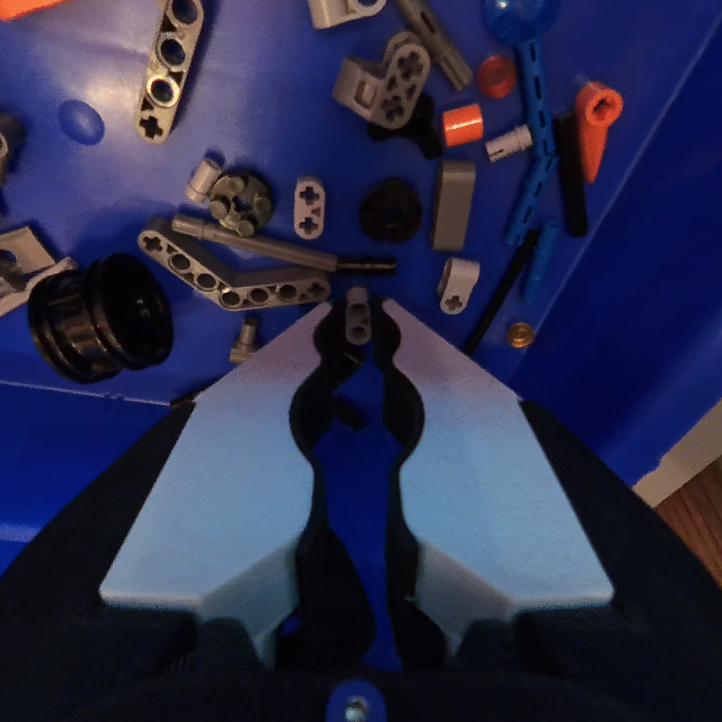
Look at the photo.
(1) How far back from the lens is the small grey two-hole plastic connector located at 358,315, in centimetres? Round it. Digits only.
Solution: 14
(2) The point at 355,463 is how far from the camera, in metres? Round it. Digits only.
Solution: 0.18
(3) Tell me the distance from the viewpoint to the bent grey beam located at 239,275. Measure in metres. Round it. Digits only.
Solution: 0.14
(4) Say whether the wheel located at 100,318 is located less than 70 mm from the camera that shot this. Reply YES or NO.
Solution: NO.
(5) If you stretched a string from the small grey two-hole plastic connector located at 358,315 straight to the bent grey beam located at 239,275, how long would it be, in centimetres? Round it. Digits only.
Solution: 3
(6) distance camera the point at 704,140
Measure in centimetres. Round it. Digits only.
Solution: 11
